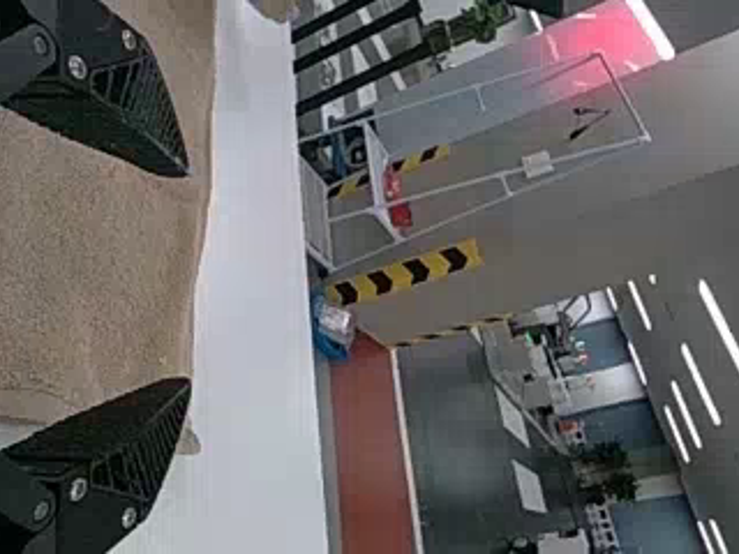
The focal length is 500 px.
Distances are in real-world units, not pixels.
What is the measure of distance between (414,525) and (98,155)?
294.9cm

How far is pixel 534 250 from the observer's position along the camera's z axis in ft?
7.560

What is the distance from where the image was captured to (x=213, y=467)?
354mm

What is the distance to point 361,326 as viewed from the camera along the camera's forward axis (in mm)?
2825

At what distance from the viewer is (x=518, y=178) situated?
7.615 feet

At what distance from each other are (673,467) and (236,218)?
572.83 inches

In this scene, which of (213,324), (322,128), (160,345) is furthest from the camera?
(322,128)

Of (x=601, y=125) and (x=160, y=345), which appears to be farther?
(x=601, y=125)

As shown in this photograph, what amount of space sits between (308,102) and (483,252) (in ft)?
3.678

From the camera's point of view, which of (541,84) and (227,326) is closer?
(227,326)

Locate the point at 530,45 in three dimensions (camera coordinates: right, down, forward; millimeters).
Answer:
(852, -1232, 2626)

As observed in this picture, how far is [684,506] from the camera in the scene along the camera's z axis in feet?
38.000

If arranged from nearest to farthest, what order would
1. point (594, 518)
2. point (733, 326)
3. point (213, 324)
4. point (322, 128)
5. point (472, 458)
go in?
point (213, 324) < point (322, 128) < point (472, 458) < point (733, 326) < point (594, 518)

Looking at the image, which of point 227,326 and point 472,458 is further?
point 472,458

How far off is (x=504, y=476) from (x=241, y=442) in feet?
18.432

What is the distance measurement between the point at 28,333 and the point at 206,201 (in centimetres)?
18.9

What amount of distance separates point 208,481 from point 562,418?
14.208m

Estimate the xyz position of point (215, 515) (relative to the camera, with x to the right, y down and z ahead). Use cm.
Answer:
(-10.5, 16.3, 34.3)

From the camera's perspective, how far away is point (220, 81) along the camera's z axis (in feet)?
1.777

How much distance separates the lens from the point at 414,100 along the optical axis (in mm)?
2799

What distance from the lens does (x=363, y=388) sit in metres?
2.753

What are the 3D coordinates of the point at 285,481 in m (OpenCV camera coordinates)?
(-0.071, 0.173, 0.426)

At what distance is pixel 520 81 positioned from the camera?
2518mm
